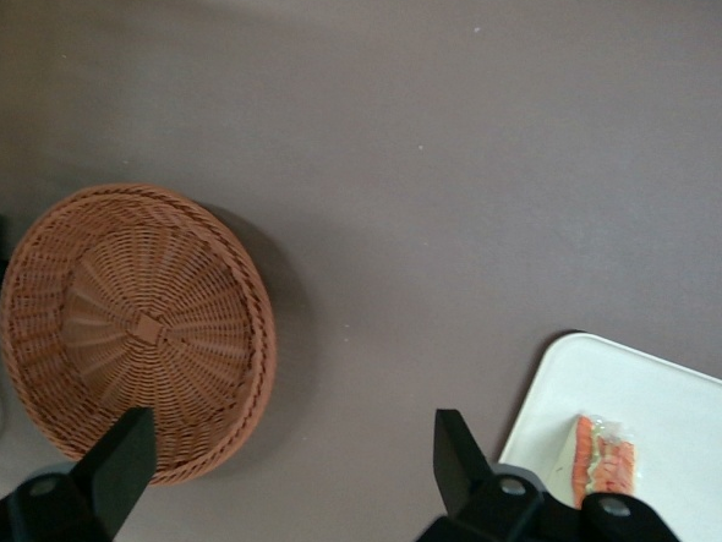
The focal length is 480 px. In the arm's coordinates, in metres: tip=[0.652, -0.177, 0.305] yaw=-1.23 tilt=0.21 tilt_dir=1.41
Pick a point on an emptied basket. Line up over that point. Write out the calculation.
Emptied basket: at (136, 329)
Going straight down, the gripper lands at: (376, 295)
Gap right in the picture ≈ -0.245 m
Gap up in the picture ≈ -0.035 m
Picture right, in the arm's axes = (cos(yaw), sin(yaw)) = (cos(-1.23), sin(-1.23)) = (0.334, -0.942)
Picture up, in the arm's axes = (-sin(yaw), cos(yaw)) = (0.942, 0.334)
Move = gap right × picture right + gap up × picture up = -0.245 × (0.334, -0.942) + (-0.035) × (0.942, 0.334) = (-0.115, 0.219) m
New position = tip + move = (0.652, -0.177) + (-0.115, 0.219) = (0.537, 0.042) m
Distance to move = √((-0.115)² + 0.219²) = 0.247 m
Lined up to begin with (within 0.02 m)? 0.247 ≥ 0.02, so no
